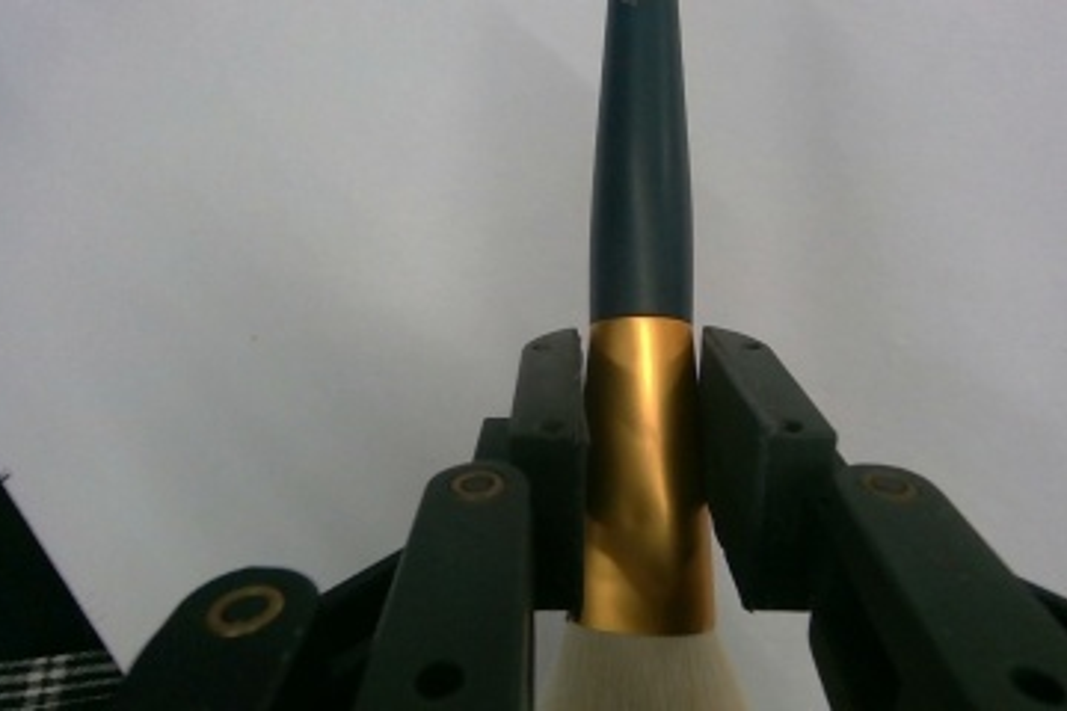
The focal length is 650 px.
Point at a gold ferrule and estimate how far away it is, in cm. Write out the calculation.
Pixel: (647, 528)
Edge pixels: (646, 318), (646, 632)
Size in the image = 632 - 318 = 314 px
Real size: about 4.2 cm
Depth = focal length * real size / size in the image = 650 * 4.2 / 314 = 8.7 cm
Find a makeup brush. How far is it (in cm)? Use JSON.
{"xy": [638, 268], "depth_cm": 9.4}
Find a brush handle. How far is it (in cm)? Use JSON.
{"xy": [638, 220], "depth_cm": 9.4}
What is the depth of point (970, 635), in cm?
5.0
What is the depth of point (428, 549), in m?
0.061
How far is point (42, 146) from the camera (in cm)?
21.0
